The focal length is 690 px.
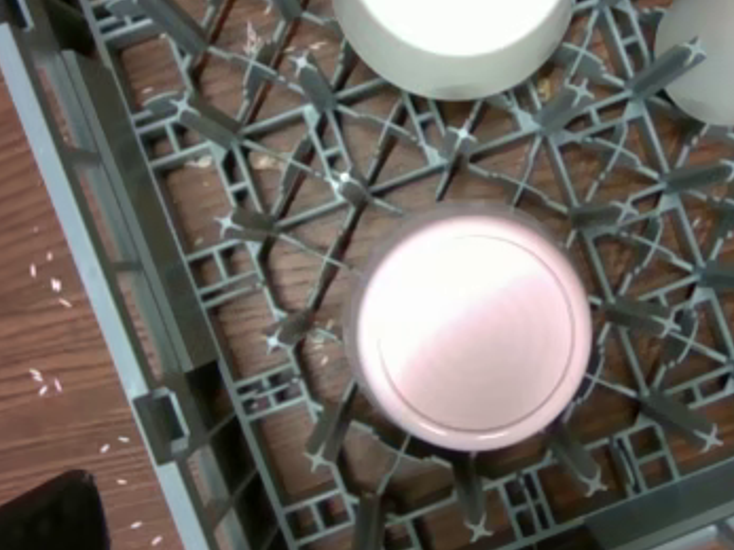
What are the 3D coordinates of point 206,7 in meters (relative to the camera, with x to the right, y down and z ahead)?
(-0.085, -0.144, 0.374)

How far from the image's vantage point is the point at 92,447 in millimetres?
394

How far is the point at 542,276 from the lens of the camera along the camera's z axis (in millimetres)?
277

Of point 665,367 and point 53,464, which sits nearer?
point 665,367

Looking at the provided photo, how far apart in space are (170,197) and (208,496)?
158 millimetres

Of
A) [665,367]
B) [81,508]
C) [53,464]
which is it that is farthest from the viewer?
[53,464]

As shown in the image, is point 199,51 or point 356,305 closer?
point 356,305

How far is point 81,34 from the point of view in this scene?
0.359 meters

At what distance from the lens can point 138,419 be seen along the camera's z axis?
0.288 metres

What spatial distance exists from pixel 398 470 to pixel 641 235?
18.3cm

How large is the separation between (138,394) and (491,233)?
0.157m

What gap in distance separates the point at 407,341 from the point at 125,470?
202 mm

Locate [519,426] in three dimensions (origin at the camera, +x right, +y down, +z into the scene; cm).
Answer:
(6.4, 6.3, 28.2)

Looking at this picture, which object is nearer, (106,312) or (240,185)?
(106,312)

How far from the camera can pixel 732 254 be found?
35.7cm

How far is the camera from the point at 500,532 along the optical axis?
36.9 centimetres

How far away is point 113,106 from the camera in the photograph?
35.1cm

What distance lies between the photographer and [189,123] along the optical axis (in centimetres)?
32.6

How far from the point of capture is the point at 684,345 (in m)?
0.353

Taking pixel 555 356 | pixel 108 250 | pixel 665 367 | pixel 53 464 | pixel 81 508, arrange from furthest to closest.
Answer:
1. pixel 53 464
2. pixel 665 367
3. pixel 108 250
4. pixel 555 356
5. pixel 81 508

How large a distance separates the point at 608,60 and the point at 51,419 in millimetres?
361

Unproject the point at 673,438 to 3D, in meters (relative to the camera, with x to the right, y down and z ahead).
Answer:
(0.166, 0.089, 0.359)

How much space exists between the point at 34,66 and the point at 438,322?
0.662ft
